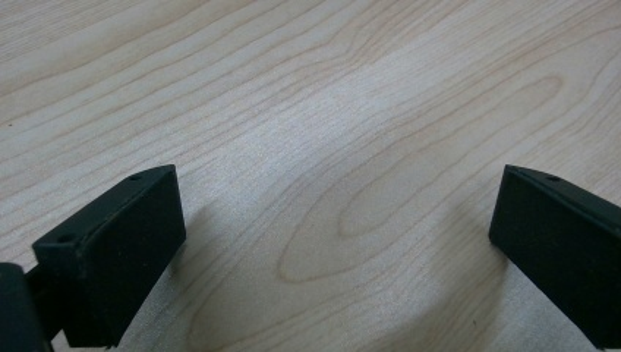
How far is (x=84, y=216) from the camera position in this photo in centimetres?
6.0

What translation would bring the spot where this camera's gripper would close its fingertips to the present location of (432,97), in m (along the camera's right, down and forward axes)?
(0.035, -0.036, 0.003)

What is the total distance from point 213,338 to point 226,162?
0.053 m

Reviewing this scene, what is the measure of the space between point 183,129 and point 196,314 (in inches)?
2.39

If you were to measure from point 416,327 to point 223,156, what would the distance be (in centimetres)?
7.8

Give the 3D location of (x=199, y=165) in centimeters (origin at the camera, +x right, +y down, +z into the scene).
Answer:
(-3.7, -0.4, 10.6)

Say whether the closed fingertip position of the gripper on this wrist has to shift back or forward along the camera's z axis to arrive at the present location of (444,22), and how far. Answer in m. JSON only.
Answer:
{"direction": "forward", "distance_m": 0.018}

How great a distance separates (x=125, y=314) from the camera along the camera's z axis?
2.48 inches

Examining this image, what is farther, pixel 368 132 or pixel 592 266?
pixel 368 132

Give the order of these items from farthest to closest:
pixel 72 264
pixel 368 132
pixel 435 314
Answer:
1. pixel 368 132
2. pixel 435 314
3. pixel 72 264

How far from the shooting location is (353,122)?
0.369 feet

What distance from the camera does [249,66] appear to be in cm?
12.2

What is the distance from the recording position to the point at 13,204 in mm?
100

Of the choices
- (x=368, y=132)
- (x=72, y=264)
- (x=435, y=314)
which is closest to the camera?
(x=72, y=264)

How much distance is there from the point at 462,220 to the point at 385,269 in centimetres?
2.9

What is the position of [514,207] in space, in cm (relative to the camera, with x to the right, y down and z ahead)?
(5.0, 0.8, 7.8)

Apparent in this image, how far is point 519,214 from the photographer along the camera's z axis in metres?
0.077

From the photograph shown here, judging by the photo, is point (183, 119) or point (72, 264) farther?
point (183, 119)

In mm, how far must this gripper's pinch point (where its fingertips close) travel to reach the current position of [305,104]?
35

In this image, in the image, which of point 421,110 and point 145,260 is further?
point 421,110

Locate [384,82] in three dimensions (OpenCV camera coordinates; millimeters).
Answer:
(28, -35, 119)

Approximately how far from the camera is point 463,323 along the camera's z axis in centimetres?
8.7

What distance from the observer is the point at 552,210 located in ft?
0.222

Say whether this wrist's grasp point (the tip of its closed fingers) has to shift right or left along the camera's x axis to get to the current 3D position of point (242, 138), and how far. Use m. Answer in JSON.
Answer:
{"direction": "left", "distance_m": 0.033}

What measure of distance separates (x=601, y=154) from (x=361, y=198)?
8.4cm

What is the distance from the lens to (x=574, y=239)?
0.063 m
